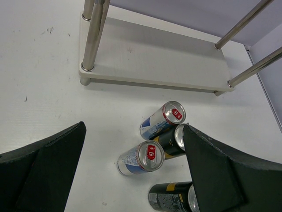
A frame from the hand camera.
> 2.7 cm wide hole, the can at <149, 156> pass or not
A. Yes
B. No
B.
